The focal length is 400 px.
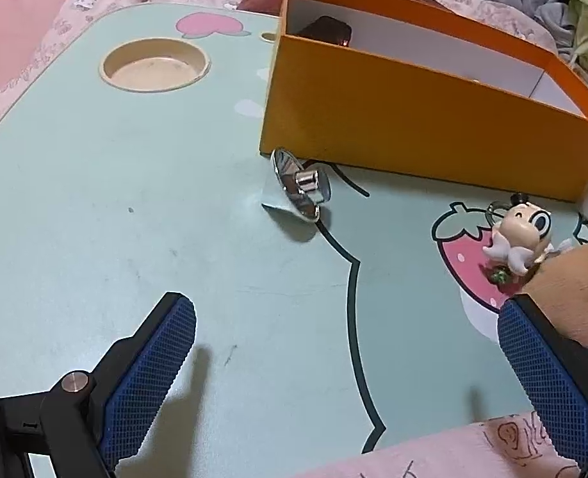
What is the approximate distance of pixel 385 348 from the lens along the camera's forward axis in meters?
0.149

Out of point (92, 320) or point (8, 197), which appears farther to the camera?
point (8, 197)

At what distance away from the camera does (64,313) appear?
13.1 centimetres

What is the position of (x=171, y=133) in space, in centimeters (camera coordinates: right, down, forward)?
(-6.7, -5.5, 20.1)

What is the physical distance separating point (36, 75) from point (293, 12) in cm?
18.7

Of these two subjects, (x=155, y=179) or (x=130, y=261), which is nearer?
(x=130, y=261)

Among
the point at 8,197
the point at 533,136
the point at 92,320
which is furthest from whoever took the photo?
the point at 533,136

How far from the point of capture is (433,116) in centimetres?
18.0

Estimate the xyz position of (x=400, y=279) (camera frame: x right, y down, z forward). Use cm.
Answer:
(4.7, 1.9, 17.1)

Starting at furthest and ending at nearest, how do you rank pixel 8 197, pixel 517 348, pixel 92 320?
pixel 8 197, pixel 92 320, pixel 517 348

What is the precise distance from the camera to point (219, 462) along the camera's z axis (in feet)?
0.368

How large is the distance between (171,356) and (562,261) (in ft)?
0.489

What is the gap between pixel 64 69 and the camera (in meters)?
0.220

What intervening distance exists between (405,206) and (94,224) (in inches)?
6.02

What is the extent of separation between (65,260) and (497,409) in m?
0.187

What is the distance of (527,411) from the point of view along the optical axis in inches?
5.38

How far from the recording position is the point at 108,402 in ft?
0.235

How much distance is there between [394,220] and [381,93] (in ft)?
0.207

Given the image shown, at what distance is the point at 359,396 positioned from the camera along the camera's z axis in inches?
5.30

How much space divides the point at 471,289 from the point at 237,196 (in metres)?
0.119

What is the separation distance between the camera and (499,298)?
0.566ft

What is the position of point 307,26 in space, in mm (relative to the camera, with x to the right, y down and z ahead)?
(6, -136, 228)
